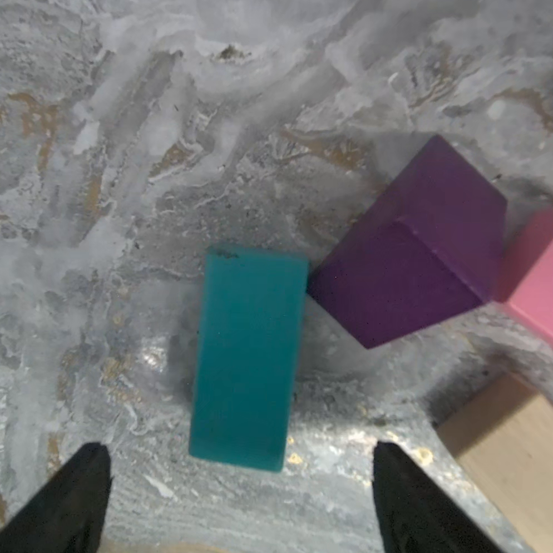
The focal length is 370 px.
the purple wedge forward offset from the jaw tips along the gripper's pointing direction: 18 millimetres.
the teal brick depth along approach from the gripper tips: 21 millimetres.
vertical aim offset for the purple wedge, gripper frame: 48 millimetres up.
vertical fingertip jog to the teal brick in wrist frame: 15 millimetres up.
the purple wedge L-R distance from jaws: 40 millimetres to the right.
